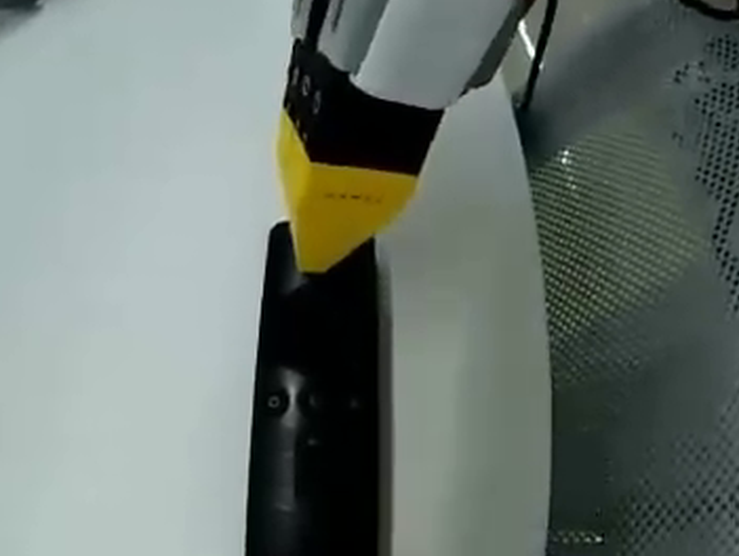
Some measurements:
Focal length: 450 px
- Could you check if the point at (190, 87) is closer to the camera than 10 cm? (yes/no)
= no
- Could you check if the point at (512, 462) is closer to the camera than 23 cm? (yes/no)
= yes
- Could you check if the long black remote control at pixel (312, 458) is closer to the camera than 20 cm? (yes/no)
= yes
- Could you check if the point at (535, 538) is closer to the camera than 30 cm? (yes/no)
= yes
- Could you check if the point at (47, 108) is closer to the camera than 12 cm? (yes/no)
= no
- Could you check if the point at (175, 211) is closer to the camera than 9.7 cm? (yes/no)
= no
